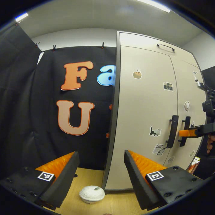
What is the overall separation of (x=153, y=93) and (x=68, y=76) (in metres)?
0.724

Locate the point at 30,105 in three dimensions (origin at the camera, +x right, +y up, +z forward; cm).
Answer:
(-68.2, 2.3, 64.6)

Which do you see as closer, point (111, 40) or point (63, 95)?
point (63, 95)

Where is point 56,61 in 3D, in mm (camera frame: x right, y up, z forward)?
(-516, 540, 777)

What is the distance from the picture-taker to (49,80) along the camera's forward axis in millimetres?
745

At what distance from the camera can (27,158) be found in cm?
47.9

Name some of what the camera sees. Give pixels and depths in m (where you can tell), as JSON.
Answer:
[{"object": "shoe cabinet", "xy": [148, 113], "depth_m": 0.332}, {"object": "handle", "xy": [187, 122]}, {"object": "wooden floor", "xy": [115, 204]}]

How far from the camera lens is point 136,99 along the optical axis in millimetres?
336

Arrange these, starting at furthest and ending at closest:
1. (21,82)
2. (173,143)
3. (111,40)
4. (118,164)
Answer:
(111,40)
(21,82)
(118,164)
(173,143)

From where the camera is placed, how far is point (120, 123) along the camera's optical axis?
1.082 ft

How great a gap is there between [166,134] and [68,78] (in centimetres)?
84.4

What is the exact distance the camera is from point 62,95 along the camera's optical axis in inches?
29.34

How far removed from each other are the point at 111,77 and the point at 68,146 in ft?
2.626

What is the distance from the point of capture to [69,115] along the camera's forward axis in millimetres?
740

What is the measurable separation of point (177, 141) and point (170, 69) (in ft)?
1.229

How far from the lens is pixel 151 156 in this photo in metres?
0.320

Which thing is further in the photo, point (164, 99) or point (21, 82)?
point (21, 82)

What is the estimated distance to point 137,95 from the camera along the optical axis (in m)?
0.338
